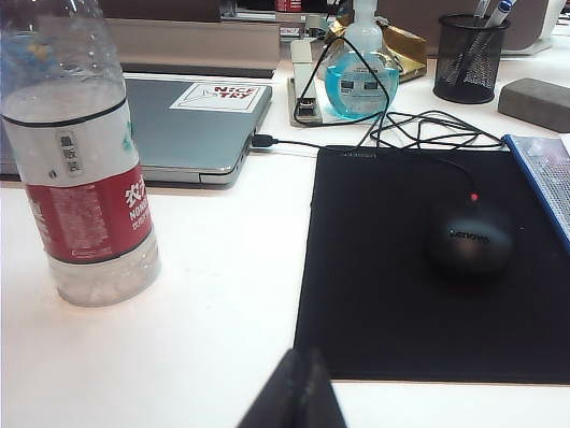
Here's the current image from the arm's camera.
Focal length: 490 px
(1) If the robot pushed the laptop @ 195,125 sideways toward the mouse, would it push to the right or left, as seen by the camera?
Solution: Right.
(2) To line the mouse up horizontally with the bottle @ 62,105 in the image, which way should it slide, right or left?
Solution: Left.
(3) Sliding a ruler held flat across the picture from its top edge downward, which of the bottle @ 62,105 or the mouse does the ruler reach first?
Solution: The bottle.
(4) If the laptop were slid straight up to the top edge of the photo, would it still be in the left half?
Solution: Yes.
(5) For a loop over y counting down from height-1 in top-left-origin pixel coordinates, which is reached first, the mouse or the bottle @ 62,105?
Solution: The mouse.
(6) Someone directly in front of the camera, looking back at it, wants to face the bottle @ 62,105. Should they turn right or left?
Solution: Right.
